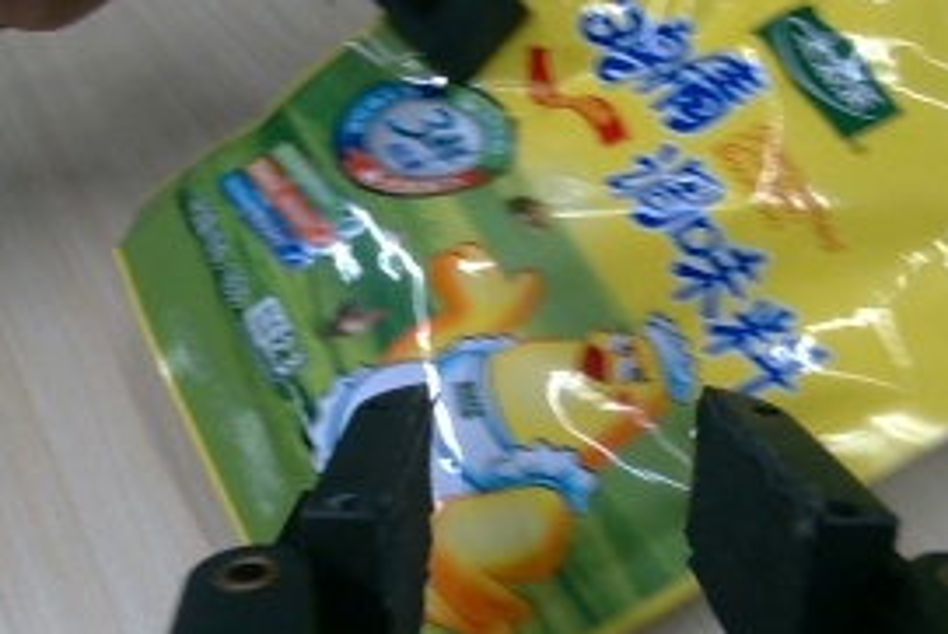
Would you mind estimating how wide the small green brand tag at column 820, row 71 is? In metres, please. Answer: 0.014 metres.
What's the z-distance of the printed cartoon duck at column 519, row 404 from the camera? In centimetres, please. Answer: 15.2 centimetres.
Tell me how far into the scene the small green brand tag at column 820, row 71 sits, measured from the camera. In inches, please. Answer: 6.1 inches.
